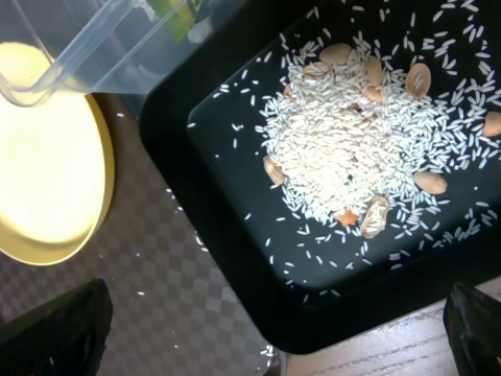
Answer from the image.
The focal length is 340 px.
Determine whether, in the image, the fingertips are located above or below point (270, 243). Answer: below
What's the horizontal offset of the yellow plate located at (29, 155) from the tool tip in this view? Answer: 0.222 meters left
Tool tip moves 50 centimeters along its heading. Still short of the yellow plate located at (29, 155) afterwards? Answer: no
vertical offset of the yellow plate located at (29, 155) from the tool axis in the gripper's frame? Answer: 0.029 meters down
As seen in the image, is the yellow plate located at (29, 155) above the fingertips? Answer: yes
